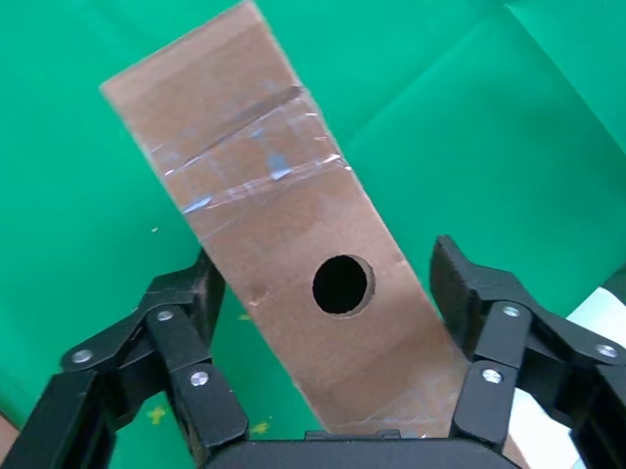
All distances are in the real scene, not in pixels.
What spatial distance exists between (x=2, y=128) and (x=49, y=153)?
0.04 m

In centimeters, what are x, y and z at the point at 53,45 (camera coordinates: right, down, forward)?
(-19.9, -14.5, 31.9)

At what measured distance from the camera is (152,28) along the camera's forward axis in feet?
1.09

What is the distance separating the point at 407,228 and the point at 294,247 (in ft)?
0.89

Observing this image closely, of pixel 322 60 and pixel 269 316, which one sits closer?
pixel 269 316

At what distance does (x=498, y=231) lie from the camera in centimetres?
40.9

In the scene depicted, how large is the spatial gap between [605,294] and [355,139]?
12.04 inches

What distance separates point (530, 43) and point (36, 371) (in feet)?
1.71

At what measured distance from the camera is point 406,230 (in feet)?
1.28

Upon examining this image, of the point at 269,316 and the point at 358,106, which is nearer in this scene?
the point at 269,316

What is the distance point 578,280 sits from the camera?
1.407ft

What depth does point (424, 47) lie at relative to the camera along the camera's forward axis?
376mm

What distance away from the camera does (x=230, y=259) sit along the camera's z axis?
0.13 meters

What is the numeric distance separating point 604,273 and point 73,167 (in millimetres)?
503

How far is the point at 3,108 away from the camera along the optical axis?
0.32 meters

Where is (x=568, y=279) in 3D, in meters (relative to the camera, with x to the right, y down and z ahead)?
(0.253, 0.045, 0.427)

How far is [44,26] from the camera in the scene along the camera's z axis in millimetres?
316

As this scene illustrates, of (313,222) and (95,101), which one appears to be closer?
(313,222)

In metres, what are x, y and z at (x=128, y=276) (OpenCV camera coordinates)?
(-0.154, 0.035, 0.349)

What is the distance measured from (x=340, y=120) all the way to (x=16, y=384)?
353 mm

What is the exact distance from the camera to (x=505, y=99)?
0.40 metres
